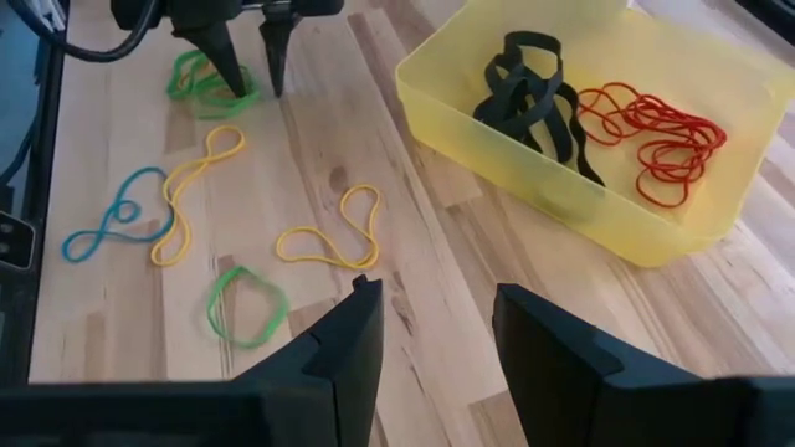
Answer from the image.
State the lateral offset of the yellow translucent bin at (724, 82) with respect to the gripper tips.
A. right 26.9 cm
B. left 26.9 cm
A
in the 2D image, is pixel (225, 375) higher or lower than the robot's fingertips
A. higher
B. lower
B
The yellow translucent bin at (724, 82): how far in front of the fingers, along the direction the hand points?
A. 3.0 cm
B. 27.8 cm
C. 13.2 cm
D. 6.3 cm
B
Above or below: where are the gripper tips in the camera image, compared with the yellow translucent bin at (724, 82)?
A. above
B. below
B
